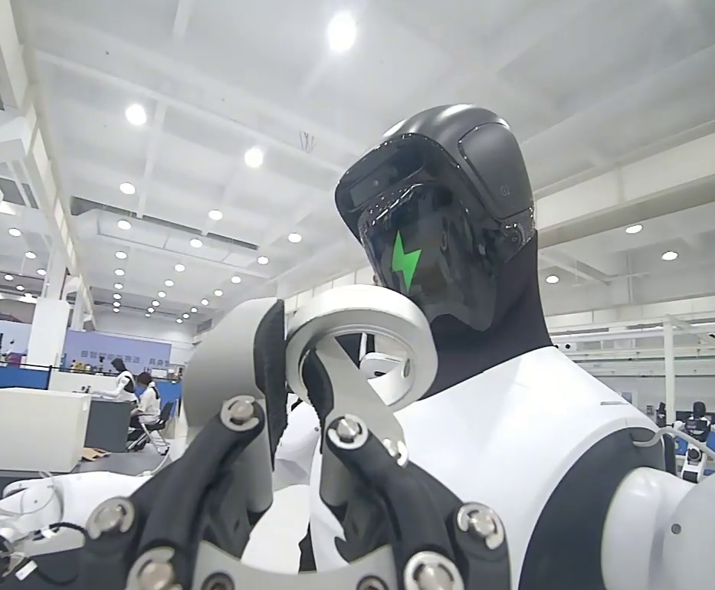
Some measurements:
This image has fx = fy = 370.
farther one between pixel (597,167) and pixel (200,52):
pixel (597,167)
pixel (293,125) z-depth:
5.50 m
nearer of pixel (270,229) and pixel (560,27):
pixel (560,27)
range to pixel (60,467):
0.96 m
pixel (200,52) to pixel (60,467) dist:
5.16 m
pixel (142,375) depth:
5.67 m
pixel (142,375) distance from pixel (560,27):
7.40 m
